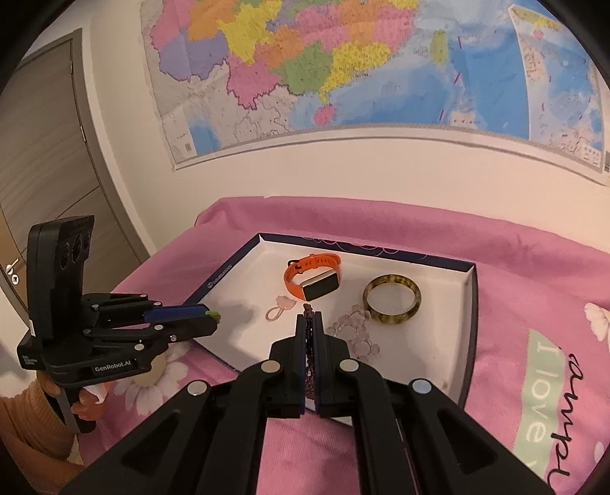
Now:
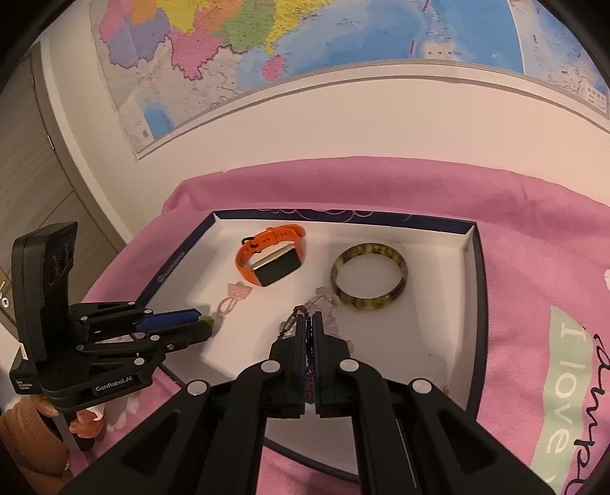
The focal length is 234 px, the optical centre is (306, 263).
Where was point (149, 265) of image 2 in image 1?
[188, 271]
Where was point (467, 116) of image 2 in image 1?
[478, 175]
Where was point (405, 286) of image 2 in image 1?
[418, 308]
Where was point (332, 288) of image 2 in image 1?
[364, 306]
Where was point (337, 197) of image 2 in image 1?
[366, 234]
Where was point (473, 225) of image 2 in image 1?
[473, 265]
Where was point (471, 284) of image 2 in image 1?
[467, 309]
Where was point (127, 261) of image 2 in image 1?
[162, 264]
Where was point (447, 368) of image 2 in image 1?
[445, 371]
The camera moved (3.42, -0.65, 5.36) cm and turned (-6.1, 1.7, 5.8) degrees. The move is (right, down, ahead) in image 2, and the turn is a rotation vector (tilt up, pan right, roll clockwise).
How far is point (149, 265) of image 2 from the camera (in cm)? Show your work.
Same point in image 1: (188, 271)
Lens distortion: too large to triangulate
Depth by eye: about 31.0 cm
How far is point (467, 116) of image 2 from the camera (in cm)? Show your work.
Same point in image 1: (478, 175)
Lens distortion: too large to triangulate
Depth by eye: about 15.8 cm
